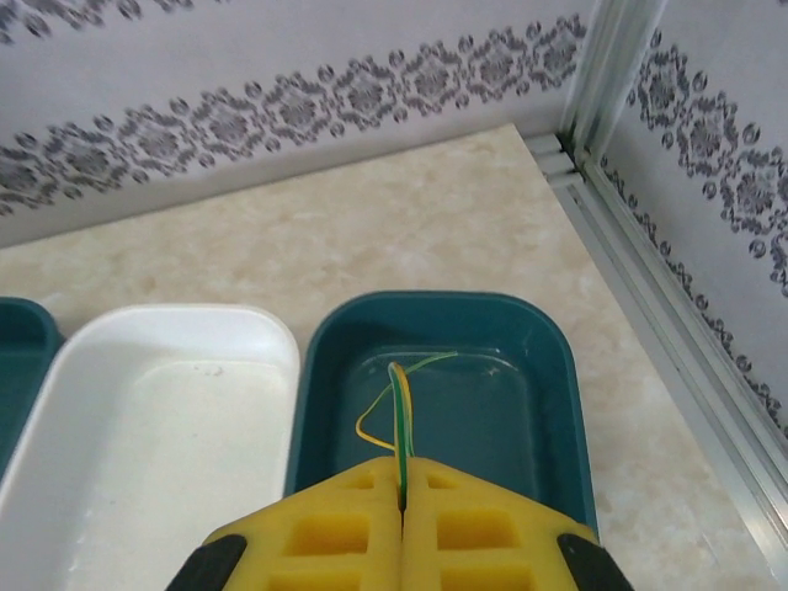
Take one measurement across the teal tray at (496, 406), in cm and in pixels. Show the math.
Physical size: about 16.6 cm
Edge pixels: (300, 382), (581, 416)
Size in the image = sqrt((581 - 300)^2 + (416 - 382)^2) = 283 px
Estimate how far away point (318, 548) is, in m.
0.07
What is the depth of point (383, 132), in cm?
45.6
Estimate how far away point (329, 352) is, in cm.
32.5
